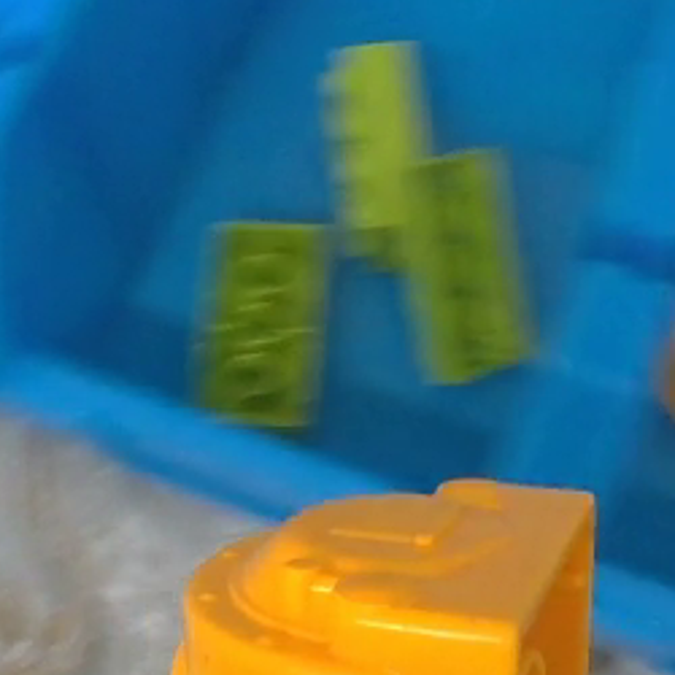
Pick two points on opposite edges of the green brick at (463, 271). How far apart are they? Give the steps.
Physical size ≈ 6.4 cm
Edge pixels: (442, 158), (483, 376)
Size in the image = sqrt((483 - 442)^2 + (376 - 158)^2) = 222 px
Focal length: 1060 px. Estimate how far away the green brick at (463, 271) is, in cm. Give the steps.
Distance = focal length * physical size / size in the image = 1060 * 6.4 / 222 = 30.6 cm
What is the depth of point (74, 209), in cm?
28.3
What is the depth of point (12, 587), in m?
0.314
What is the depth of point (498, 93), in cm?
35.6
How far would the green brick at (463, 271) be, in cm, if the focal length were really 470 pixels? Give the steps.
Distance = focal length * physical size / size in the image = 470 * 6.4 / 222 = 13.5 cm
